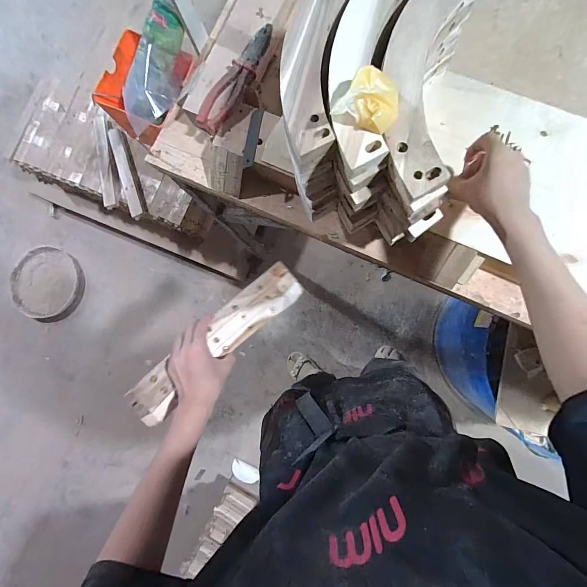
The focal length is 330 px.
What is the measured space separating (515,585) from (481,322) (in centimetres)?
82.1

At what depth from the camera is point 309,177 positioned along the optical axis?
1.233 feet

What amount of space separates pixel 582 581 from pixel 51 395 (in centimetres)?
174.3

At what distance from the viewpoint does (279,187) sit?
21.23 inches

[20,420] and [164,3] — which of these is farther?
[20,420]

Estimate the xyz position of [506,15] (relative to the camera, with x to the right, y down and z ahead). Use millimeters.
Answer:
(348, -454, 535)

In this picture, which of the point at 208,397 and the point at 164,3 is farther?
the point at 164,3

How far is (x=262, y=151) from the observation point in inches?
19.79

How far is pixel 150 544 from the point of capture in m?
0.344

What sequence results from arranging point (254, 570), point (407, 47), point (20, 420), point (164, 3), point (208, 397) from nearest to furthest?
point (254, 570) < point (407, 47) < point (208, 397) < point (164, 3) < point (20, 420)

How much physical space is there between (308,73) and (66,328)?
1.539 metres

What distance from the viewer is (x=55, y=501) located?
4.417 feet

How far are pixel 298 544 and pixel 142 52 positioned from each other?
0.709m

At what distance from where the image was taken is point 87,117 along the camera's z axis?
1.139m

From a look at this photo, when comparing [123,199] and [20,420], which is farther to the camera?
[20,420]

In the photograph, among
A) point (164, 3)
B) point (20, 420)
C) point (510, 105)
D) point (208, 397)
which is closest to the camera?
point (208, 397)

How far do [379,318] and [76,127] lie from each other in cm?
131.7

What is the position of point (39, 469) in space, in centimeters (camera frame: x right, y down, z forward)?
(-105.0, 72.7, 135.6)

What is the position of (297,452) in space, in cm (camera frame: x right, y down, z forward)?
(0.5, 19.9, 41.0)

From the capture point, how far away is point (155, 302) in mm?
1431

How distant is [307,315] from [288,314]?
0.256ft

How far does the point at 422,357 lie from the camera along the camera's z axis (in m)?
1.275

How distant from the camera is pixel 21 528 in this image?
1315mm
